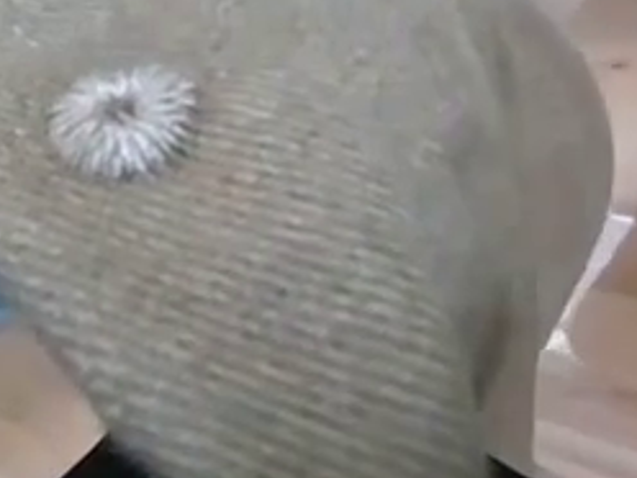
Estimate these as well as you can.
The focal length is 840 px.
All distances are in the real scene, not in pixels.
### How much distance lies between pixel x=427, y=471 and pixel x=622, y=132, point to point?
approximately 20.9 cm

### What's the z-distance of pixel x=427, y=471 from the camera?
approximately 6.2 cm

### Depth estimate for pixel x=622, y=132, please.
approximately 25.0 cm

